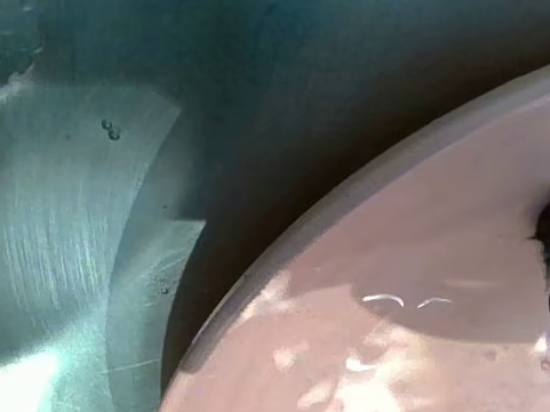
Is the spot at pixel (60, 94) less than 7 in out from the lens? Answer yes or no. Yes.
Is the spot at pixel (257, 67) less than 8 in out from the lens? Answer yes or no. Yes.
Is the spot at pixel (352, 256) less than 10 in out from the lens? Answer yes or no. Yes.
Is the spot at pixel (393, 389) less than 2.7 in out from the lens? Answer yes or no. No.
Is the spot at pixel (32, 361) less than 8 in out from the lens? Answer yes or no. Yes.
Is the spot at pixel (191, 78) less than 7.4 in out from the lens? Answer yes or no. Yes.
